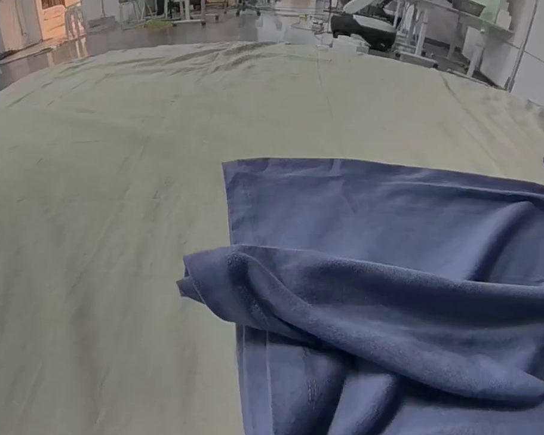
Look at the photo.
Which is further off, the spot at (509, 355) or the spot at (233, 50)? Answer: The spot at (233, 50).
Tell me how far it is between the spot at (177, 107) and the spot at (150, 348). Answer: 37.0cm.
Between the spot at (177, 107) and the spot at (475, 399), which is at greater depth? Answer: The spot at (177, 107).
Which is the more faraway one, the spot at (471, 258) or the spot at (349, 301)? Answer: The spot at (471, 258).
